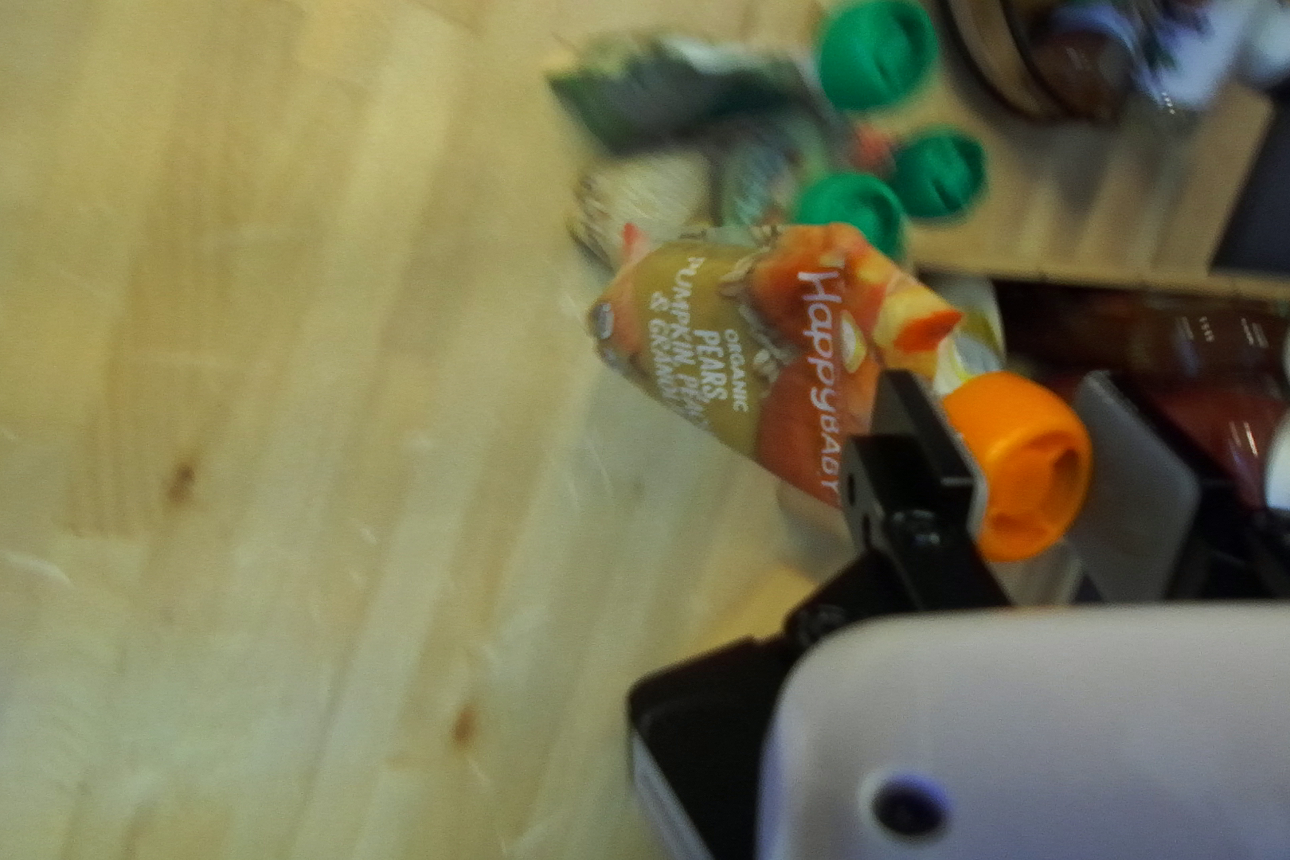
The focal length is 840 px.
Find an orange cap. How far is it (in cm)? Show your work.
Position in the image: (1015, 422)
Edge pixels: (1002, 371), (1047, 547)
Size in the image = sqrt((1047 - 1002)^2 + (547 - 371)^2) = 182 px
Real size: about 3.4 cm
Depth = focal length * real size / size in the image = 840 * 3.4 / 182 = 15.7 cm
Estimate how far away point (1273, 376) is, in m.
0.374
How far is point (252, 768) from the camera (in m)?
0.347
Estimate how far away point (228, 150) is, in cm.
28.5
